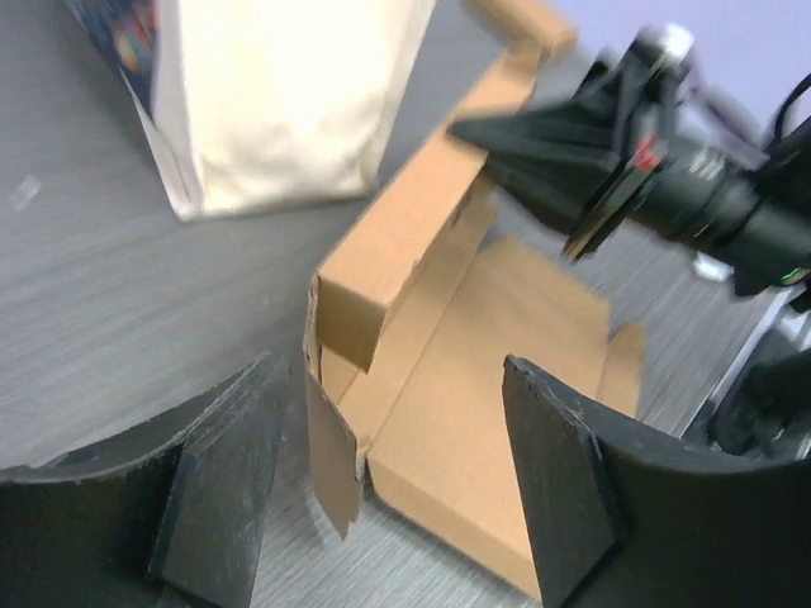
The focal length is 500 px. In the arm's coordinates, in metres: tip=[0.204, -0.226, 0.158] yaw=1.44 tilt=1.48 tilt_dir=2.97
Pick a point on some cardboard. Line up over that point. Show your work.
Cardboard: at (418, 316)
Where the gripper would land: (339, 435)
Error right in the image ~ 0.070 m
Error up in the image ~ 0.119 m
Image right, in the arm's axes = (cos(yaw), sin(yaw)) = (cos(1.44), sin(1.44)) = (0.130, 0.991)
Image up, in the arm's axes = (-sin(yaw), cos(yaw)) = (-0.991, 0.130)
Move = error right * image right + error up * image up = 0.070 * (0.130, 0.991) + 0.119 * (-0.991, 0.130) = (-0.109, 0.085) m
Goal = tip + move = (0.204, -0.226) + (-0.109, 0.085) = (0.095, -0.141) m
Distance to move = sqrt((-0.109)**2 + 0.085**2) = 0.138 m
Lined up before moving (within 0.02 m)? 0.138 >= 0.02, so no
